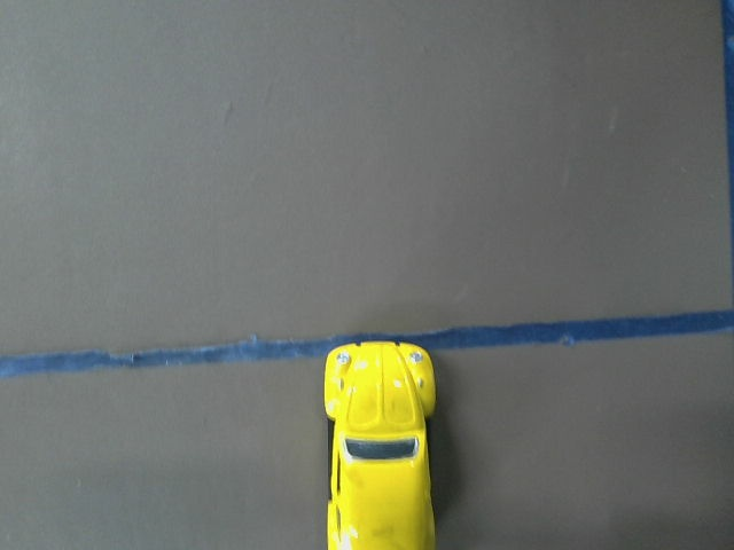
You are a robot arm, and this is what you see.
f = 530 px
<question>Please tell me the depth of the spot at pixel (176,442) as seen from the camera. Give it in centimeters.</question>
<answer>25.3 centimeters</answer>
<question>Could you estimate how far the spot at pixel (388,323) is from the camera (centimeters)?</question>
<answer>25.2 centimeters</answer>
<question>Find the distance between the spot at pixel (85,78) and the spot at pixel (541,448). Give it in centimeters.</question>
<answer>27.4 centimeters</answer>
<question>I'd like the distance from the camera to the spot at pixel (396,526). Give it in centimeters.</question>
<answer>20.4 centimeters</answer>
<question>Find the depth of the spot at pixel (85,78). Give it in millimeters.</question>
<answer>244 millimeters</answer>
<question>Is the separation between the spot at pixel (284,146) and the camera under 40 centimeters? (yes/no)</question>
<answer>yes</answer>
